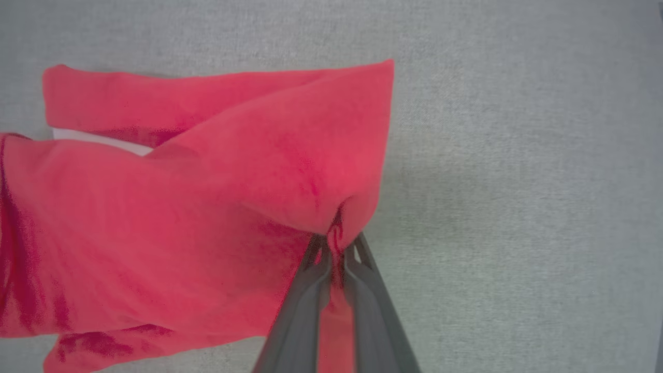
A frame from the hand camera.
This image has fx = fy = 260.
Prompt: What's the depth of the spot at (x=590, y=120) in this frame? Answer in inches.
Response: Roughly 7.0 in

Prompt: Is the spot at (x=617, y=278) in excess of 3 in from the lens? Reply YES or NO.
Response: YES

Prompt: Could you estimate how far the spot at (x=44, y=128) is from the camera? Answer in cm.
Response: Roughly 16.6 cm

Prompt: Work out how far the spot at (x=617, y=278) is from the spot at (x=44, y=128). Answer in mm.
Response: Roughly 403 mm

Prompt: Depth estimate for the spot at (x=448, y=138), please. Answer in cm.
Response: Roughly 17.2 cm

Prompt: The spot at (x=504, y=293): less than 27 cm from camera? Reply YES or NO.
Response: YES

